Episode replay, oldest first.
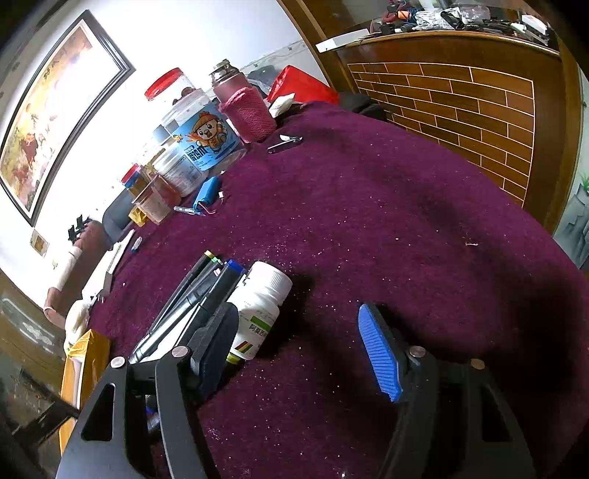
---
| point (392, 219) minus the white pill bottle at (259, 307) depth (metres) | 0.02 |
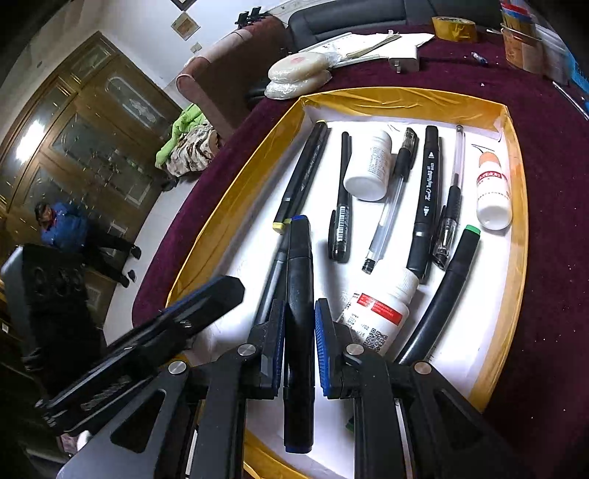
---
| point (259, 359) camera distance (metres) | 0.07 |
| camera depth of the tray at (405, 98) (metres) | 0.16 |
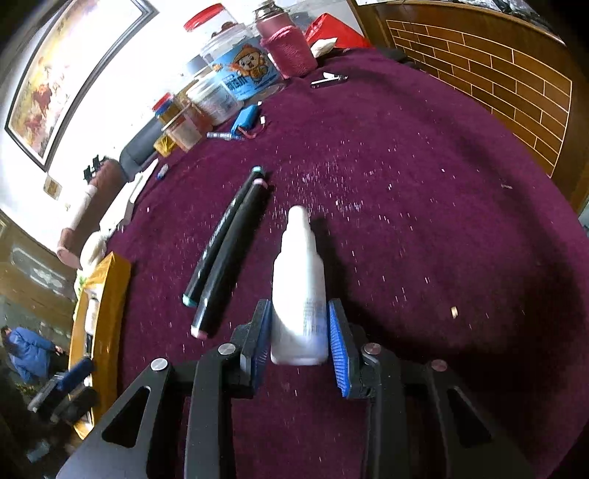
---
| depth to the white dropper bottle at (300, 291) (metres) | 0.12 |
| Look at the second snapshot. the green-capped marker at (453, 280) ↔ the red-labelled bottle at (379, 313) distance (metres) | 0.05 |
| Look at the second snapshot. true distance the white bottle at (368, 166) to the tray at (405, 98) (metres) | 0.10 |
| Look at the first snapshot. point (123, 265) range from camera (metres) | 0.43 |
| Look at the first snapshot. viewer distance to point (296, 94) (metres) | 0.83 |
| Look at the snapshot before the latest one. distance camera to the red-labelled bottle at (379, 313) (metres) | 0.10 |
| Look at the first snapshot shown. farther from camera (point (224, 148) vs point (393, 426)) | point (224, 148) |
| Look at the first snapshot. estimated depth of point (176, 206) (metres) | 0.39 |
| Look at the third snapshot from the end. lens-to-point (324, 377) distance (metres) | 0.11 |
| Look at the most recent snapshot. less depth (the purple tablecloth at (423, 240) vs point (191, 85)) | purple tablecloth at (423, 240) |
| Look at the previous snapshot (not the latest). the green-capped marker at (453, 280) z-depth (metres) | 0.11 |
